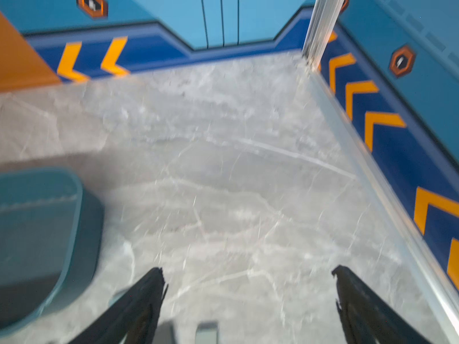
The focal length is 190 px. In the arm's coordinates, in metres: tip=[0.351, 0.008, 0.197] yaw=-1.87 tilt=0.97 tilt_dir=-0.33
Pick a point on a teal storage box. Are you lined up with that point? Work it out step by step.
Teal storage box: at (40, 213)
Spot straight below the gripper: (244, 280)
Offset right in the image ≈ -0.292 m
Offset up in the image ≈ 0.076 m
Image right, in the arm's axes = (cos(yaw), sin(yaw)) = (cos(-1.87), sin(-1.87)) = (-0.295, -0.956)
Image up, in the arm's axes = (-sin(yaw), cos(yaw)) = (0.956, -0.295)
Move = offset right · image right + offset up · image up = -0.292 · (-0.295, -0.956) + 0.076 · (0.956, -0.295) = (0.159, 0.257) m
New position = tip + move = (0.351, 0.008) + (0.159, 0.257) = (0.510, 0.265) m
Length of the move = √(0.159² + 0.257²) = 0.302 m
Lined up (within 0.02 m)? 0.302 ≥ 0.02, so no
